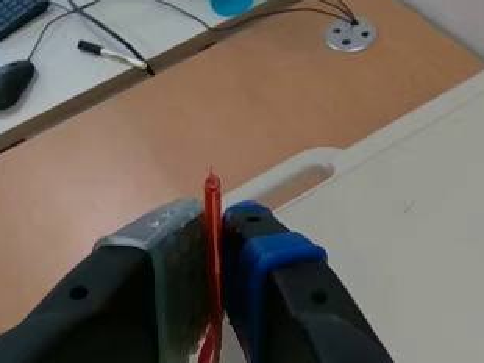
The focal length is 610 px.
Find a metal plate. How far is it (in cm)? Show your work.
Position in the image: (345, 36)
Opposite edges: (327, 34), (377, 34)
Size in the image = 377 − 327 = 50 px
Real size ≈ 7.2 cm
Distance from the camera = focal length × real size / size in the image = 610 × 7.2 / 50 = 87.8 cm
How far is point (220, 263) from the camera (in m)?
0.126
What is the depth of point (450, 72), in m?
0.821
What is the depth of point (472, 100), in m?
0.477
